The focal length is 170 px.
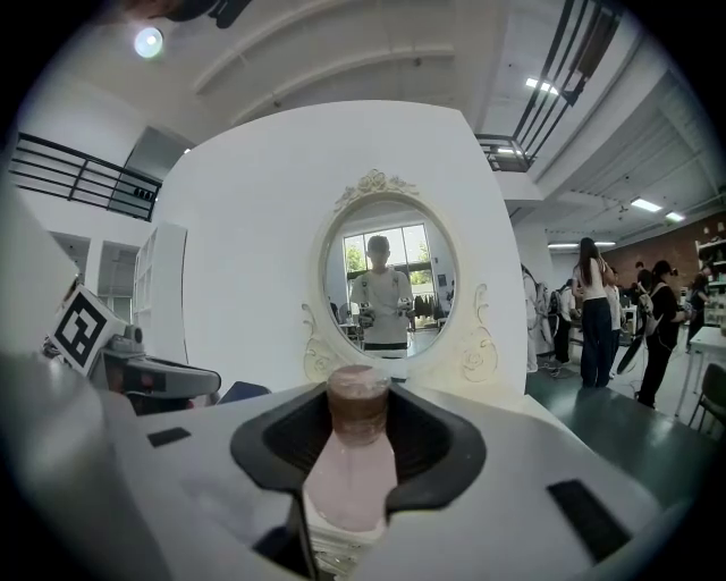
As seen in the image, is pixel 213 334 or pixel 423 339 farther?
pixel 213 334

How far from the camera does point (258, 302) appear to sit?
2.195ft

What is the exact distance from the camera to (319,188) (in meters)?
0.60

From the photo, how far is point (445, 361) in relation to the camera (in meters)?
0.46

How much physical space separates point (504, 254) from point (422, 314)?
1.072 ft

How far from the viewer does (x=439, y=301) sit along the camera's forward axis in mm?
496

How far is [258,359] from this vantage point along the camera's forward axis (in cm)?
67.0

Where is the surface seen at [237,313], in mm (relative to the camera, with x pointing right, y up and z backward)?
(-601, -93, -712)

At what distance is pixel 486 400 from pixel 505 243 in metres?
0.48

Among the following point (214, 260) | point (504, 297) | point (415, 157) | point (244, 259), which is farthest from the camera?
point (214, 260)

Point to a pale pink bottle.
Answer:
(352, 470)

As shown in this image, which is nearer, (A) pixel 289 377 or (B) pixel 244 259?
(A) pixel 289 377

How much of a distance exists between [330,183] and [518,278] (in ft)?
2.43

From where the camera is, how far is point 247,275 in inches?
27.30

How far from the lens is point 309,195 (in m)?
0.61

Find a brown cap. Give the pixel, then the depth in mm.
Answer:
[359,401], 74 mm

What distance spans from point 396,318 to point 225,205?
1146 millimetres

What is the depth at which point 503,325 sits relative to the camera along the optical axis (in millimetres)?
422

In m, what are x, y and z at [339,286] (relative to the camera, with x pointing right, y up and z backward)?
(-0.081, 0.027, -0.586)
